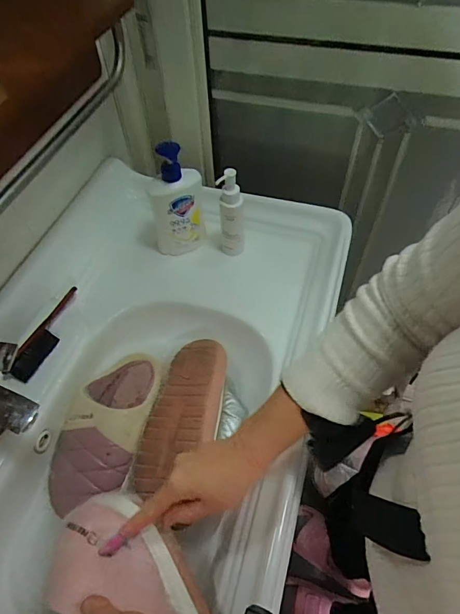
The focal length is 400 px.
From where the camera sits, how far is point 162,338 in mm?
685

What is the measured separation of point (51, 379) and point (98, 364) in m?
0.073

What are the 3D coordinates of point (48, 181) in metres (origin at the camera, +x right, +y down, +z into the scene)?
(-0.314, -0.216, 0.693)

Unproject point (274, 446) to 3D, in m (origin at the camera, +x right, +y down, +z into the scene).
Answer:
(0.043, 0.133, 0.382)

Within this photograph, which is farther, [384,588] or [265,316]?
[265,316]

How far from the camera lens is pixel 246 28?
0.681 meters

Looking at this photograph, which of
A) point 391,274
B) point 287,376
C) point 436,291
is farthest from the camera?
point 287,376

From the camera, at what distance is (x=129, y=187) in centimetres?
78.1

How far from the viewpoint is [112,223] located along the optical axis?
75.5 cm

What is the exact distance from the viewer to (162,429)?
1.903 feet

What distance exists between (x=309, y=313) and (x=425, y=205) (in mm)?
309

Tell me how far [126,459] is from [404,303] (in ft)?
1.377

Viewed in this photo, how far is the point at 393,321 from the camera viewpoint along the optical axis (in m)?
0.346

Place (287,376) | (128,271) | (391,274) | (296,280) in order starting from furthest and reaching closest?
(296,280)
(128,271)
(287,376)
(391,274)

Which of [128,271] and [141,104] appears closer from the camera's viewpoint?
[128,271]

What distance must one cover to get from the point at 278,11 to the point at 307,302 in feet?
1.516

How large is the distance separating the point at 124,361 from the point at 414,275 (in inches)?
18.97

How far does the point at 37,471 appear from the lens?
1.865 feet

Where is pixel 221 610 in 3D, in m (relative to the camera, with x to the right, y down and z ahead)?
(-0.008, 0.317, 0.420)

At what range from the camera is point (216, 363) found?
617mm

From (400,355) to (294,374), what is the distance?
10.0 centimetres

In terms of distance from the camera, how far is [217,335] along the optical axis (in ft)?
2.232

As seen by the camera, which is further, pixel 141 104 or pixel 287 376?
pixel 141 104
